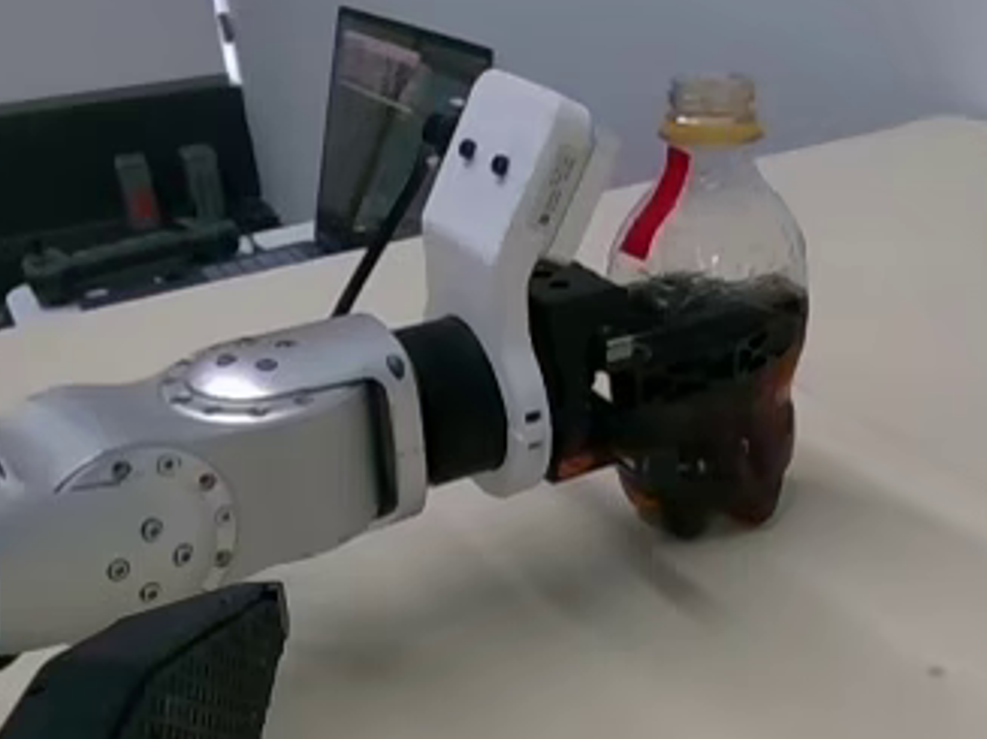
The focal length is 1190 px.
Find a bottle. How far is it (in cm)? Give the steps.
Location: (710, 242)
Opposite edges: (709, 76), (709, 526)
Apparent size = 526 - 76 = 450 px
Real size ≈ 14.7 cm
Depth = focal length · real size / apparent size = 1190 · 14.7 / 450 = 38.9 cm
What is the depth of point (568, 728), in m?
0.341
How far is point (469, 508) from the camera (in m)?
0.437
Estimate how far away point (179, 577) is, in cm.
29.3
